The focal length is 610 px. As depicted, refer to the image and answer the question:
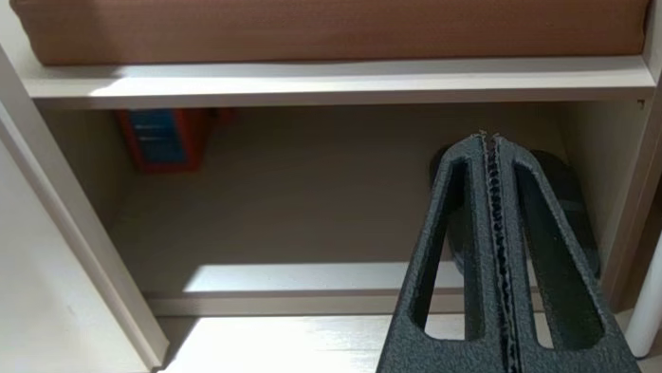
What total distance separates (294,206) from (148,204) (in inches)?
9.68

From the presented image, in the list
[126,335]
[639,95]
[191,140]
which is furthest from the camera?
[191,140]

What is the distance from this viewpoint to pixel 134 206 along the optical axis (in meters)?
1.08

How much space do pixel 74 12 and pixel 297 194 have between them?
460mm

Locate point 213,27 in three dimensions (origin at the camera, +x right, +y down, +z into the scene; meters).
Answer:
(-0.123, -0.171, 0.688)

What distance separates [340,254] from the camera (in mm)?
957

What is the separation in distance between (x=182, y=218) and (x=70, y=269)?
0.30 meters

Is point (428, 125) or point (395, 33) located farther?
point (428, 125)

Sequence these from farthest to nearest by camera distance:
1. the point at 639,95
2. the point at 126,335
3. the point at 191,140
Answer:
the point at 191,140 → the point at 126,335 → the point at 639,95

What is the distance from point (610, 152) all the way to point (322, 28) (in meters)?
0.41

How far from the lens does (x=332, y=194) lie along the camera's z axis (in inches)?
41.10

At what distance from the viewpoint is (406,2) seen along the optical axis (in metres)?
0.64

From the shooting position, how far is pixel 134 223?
105.4cm

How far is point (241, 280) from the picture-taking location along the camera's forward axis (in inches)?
37.43

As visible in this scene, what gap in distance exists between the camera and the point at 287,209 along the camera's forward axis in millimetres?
1035

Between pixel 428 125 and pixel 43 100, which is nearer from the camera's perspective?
pixel 43 100

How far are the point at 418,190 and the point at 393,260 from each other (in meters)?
0.14

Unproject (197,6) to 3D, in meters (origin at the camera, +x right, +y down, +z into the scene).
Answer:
(-0.137, -0.189, 0.673)

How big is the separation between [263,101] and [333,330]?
405mm

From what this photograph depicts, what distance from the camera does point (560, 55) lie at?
0.65 meters

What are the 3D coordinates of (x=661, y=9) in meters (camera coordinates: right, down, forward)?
(0.335, -0.182, 0.580)

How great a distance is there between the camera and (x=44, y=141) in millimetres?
678

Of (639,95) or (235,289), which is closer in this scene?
(639,95)
